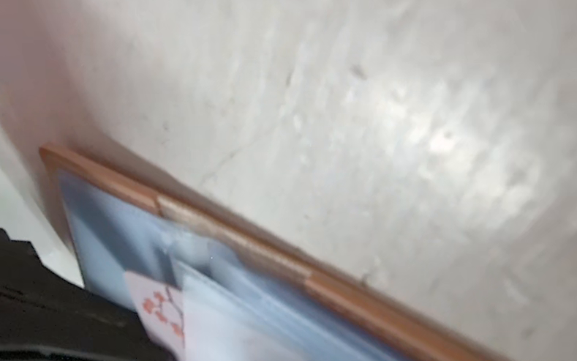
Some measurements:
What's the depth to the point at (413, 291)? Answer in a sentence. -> The point at (413, 291) appears at a camera distance of 7.2 centimeters.
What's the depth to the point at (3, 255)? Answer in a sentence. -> The point at (3, 255) appears at a camera distance of 12.8 centimeters.
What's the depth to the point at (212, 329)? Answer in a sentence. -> The point at (212, 329) appears at a camera distance of 11.2 centimeters.
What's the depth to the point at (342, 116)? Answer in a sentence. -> The point at (342, 116) appears at a camera distance of 6.7 centimeters.
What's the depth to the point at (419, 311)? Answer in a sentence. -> The point at (419, 311) appears at a camera distance of 7.3 centimeters.
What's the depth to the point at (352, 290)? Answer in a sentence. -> The point at (352, 290) appears at a camera distance of 8.0 centimeters.
